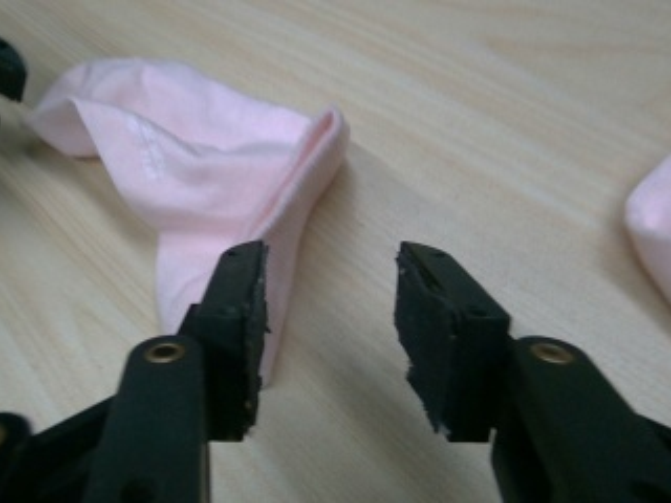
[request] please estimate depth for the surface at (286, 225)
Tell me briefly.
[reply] The surface at (286, 225) sits 12.5 centimetres from the camera.
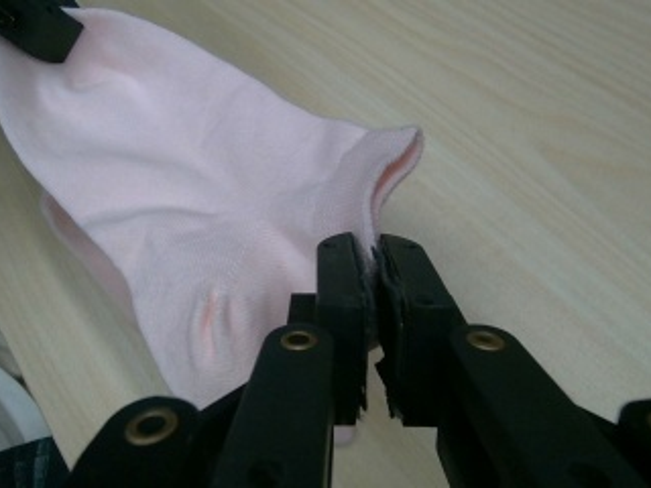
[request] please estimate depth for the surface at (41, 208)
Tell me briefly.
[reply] The surface at (41, 208) sits 22.0 centimetres from the camera.
